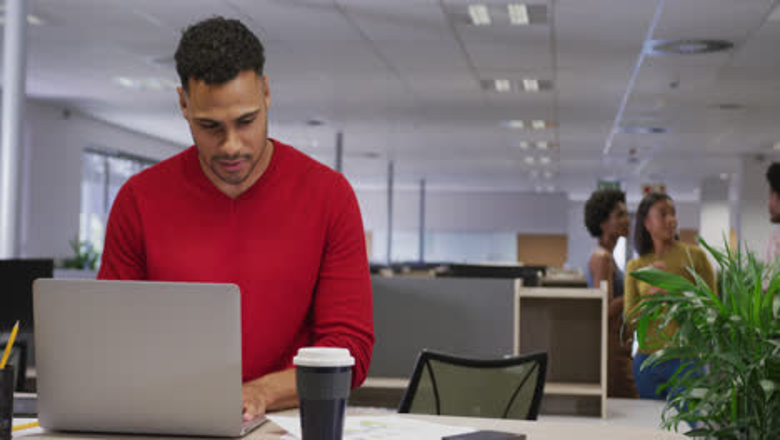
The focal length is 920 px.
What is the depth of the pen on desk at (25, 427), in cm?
132.6
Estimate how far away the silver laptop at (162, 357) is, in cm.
120.7
